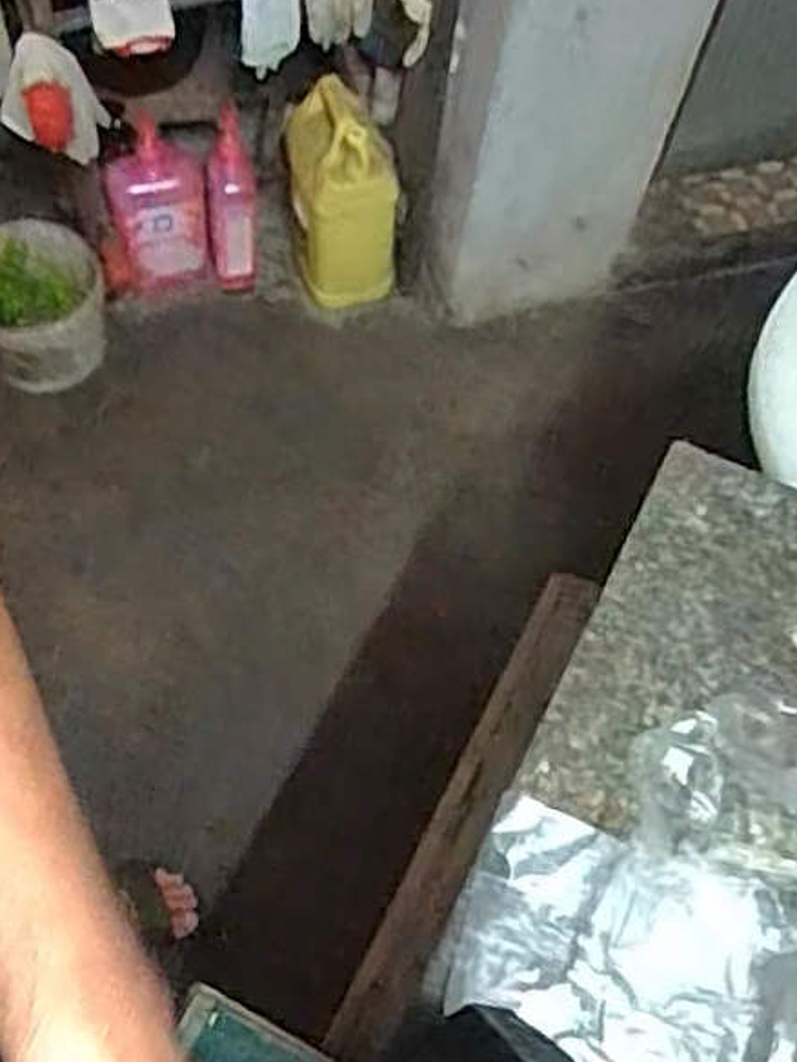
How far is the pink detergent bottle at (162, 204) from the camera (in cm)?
162.7
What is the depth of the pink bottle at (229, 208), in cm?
160.6
